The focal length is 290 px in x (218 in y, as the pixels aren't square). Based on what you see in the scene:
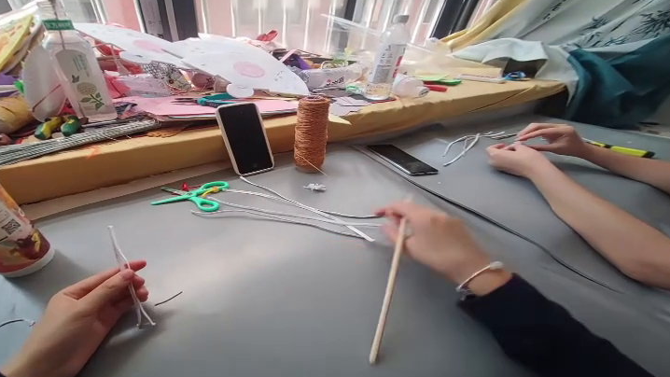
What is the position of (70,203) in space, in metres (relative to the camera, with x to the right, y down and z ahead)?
(-0.494, 0.037, 0.451)

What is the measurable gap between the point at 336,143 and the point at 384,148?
0.479 feet

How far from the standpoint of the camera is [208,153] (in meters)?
0.537

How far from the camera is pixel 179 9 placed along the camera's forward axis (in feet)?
2.829

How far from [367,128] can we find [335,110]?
0.098 metres

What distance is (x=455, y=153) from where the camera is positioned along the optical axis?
863 mm

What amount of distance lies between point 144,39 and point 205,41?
6.32 inches

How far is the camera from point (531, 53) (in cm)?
146.2

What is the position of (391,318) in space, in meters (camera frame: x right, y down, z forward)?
(0.043, 0.143, 0.265)

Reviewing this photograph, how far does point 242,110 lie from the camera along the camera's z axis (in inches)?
20.90

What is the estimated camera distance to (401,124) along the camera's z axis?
33.36 inches

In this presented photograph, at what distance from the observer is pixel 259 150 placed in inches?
22.61

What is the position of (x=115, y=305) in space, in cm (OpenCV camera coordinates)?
(-23.3, 16.8, 26.9)

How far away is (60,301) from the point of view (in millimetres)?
213

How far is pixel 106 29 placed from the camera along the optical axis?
618 millimetres
